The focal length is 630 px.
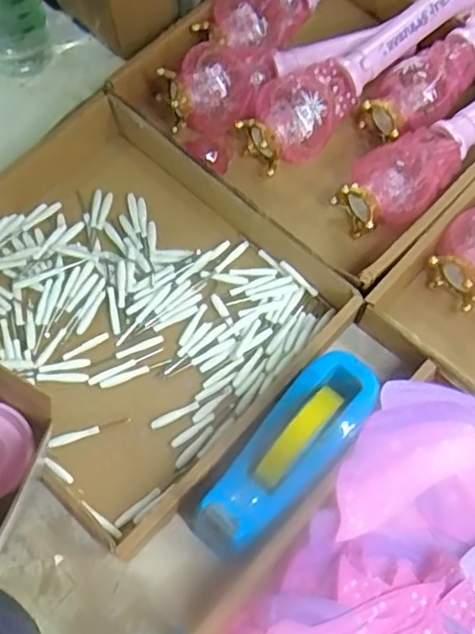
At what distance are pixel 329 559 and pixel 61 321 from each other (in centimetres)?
36.5

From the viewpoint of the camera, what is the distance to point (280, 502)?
54.2 cm

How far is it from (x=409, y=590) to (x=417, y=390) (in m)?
0.185

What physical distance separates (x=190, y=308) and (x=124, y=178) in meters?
0.197

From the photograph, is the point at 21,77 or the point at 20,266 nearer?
the point at 20,266

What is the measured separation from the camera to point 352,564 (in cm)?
53.0

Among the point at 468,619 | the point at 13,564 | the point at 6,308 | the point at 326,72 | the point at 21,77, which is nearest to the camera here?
the point at 468,619

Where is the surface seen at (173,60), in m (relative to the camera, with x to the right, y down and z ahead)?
(-0.082, -0.320, 0.810)

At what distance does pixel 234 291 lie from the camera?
698mm

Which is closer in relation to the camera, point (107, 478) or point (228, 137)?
point (107, 478)

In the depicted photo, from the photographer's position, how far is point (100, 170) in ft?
2.494

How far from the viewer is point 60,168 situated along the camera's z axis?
2.389ft

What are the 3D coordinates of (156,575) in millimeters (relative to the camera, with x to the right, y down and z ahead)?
(-76, 243, 572)

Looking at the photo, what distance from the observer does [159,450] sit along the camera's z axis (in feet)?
2.029

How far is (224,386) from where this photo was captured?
2.123 ft

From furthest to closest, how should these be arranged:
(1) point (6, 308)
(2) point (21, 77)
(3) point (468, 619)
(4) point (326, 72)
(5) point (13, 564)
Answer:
1. (2) point (21, 77)
2. (4) point (326, 72)
3. (1) point (6, 308)
4. (5) point (13, 564)
5. (3) point (468, 619)

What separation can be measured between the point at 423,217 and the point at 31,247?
42.9 centimetres

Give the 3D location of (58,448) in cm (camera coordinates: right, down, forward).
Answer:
(-17.8, 13.0, 60.9)

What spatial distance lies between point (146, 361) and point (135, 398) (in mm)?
41

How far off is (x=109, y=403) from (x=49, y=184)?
0.270 metres

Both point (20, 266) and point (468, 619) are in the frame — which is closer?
point (468, 619)

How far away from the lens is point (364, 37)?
0.818 meters

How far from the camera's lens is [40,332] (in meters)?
0.665
